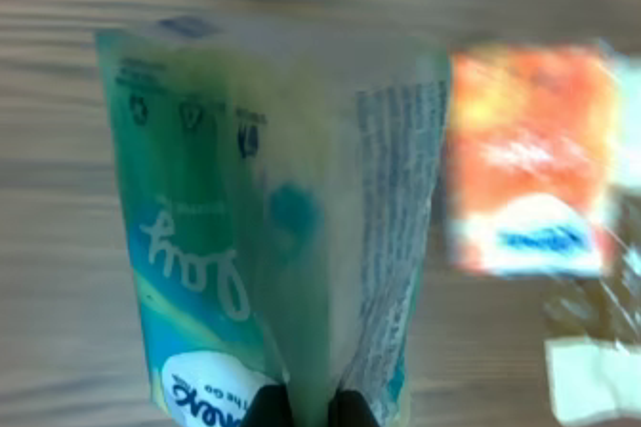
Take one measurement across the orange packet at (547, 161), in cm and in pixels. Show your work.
True span ≈ 5.9 cm
Endpoints: (449, 161), (613, 161)
Apparent span = 613 − 449 = 164 px
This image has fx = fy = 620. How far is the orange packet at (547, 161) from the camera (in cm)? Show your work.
Distance = focal length × true span / apparent span = 620 × 5.9 / 164 = 22.3 cm
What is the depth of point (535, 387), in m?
0.263
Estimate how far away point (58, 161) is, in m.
0.220
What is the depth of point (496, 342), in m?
0.254
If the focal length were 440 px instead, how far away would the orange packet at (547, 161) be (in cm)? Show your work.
Distance = focal length × true span / apparent span = 440 × 5.9 / 164 = 15.8 cm
